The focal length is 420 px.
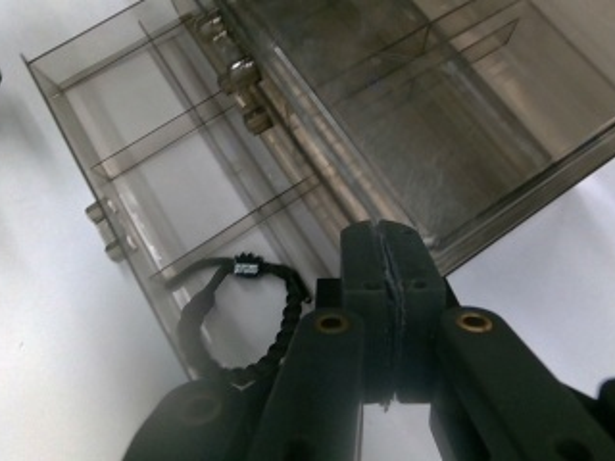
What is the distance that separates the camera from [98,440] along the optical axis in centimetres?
21.0

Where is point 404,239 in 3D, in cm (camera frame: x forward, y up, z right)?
(9.5, -0.2, 2.2)

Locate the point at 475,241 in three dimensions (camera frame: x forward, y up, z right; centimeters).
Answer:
(12.0, -0.3, 5.0)

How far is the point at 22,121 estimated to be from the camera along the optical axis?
267 millimetres

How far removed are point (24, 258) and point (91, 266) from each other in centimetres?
3.9

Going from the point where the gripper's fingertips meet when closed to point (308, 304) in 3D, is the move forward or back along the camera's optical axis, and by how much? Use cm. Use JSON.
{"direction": "forward", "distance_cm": 10.9}

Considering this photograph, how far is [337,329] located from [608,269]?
8.23 inches

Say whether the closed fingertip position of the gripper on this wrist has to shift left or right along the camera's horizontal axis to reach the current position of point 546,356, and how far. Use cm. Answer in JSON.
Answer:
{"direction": "right", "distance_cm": 10.4}

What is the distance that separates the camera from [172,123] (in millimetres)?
257

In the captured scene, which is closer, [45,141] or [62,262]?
[62,262]

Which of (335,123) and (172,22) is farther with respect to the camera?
(172,22)

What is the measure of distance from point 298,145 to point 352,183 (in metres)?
0.050

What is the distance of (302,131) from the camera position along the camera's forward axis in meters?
0.143

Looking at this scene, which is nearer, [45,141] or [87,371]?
[87,371]

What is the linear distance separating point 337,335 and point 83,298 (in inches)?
8.08

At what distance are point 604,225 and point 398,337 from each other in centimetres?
20.3

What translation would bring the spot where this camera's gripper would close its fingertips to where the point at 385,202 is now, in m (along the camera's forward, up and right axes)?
(0.000, 0.016, 0.004)

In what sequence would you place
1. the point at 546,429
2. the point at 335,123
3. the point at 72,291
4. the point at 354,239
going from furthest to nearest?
1. the point at 72,291
2. the point at 335,123
3. the point at 354,239
4. the point at 546,429

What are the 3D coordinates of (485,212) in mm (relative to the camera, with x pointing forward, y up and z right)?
(121, 5, 53)

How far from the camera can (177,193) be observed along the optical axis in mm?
244

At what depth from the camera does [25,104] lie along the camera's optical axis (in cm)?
27.0

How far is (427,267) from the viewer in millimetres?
83

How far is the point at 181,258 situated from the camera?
23.3cm

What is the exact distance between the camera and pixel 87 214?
0.747 feet

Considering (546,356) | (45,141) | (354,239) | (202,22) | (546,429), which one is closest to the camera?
(546,429)

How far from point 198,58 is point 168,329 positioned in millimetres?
168

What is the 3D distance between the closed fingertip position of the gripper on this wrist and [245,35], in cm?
9.2
